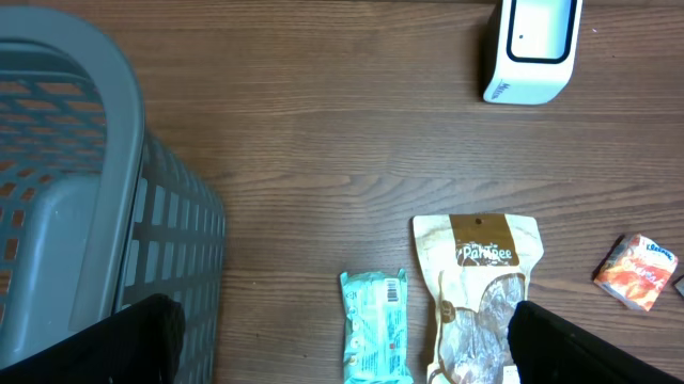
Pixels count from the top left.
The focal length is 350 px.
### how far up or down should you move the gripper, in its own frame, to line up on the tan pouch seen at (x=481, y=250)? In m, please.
You'd move 0.157 m down.

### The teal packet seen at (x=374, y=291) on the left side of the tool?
nope

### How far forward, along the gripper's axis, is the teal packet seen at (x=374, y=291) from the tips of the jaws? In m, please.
0.235 m.

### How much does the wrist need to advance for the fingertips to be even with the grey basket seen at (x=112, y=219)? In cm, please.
Estimated 4.2 cm.

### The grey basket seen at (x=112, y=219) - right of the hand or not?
nope

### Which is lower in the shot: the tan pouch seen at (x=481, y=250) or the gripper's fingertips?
In the shot, the gripper's fingertips appear lower than the tan pouch seen at (x=481, y=250).

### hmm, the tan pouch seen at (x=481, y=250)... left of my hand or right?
My answer: right.

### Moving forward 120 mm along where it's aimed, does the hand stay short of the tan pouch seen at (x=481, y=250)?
yep

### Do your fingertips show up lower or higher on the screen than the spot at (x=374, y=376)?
In the image, the fingertips appear higher than the spot at (x=374, y=376).

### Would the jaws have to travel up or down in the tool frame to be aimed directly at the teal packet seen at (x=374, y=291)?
Go down.

